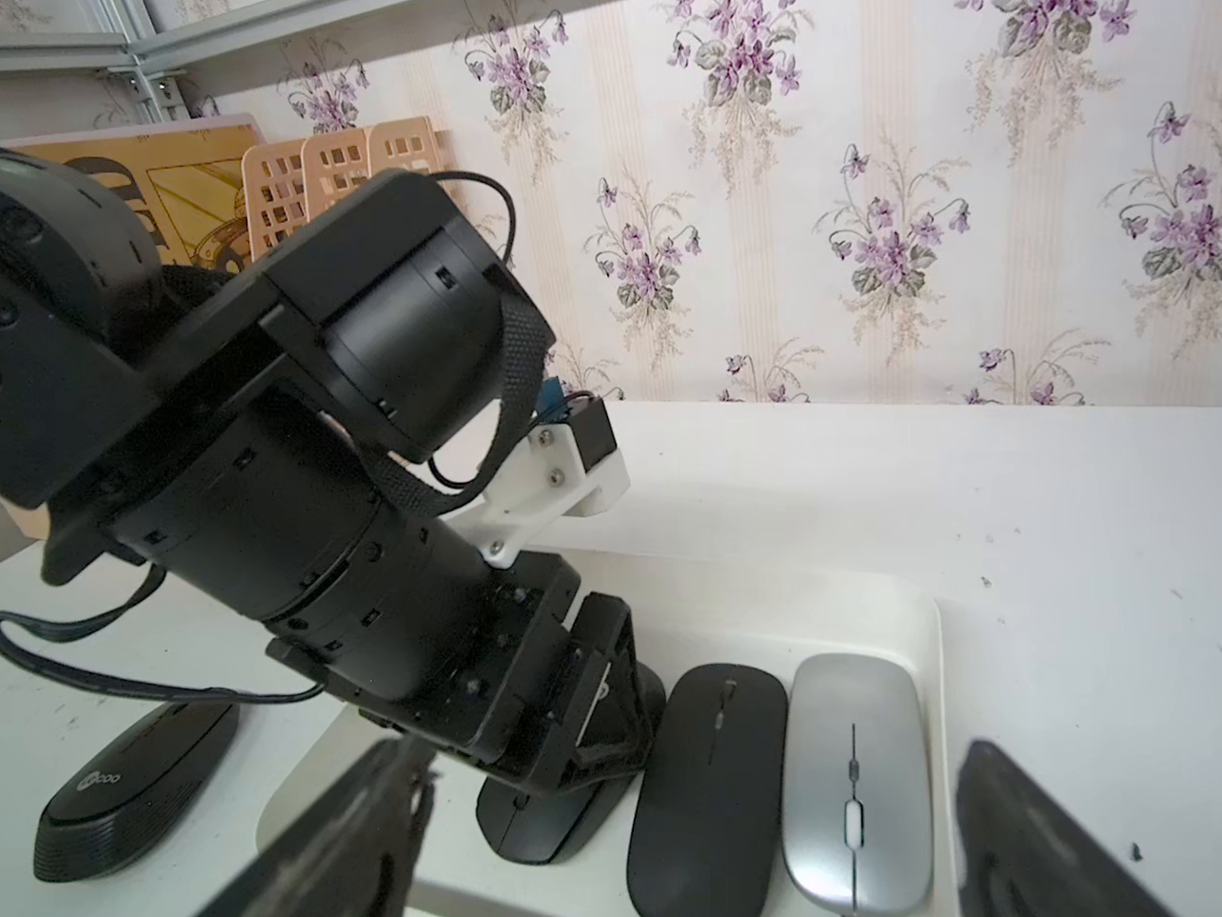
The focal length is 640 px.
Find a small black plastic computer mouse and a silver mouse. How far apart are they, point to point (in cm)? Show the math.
Small black plastic computer mouse: pixel (115, 807), depth ~ 29.6 cm
Silver mouse: pixel (857, 775), depth ~ 26.1 cm
Offset in the image plane ~ 33.5 cm
Depth offset = 29.6 - 26.1 = 3.5 cm
Distance = sqrt(offset in the image plane**2 + depth offset**2) = sqrt(33.5**2 + 3.5**2) = 33.7 cm
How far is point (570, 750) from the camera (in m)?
0.232
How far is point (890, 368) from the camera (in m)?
0.603
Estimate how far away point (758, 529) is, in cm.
44.4
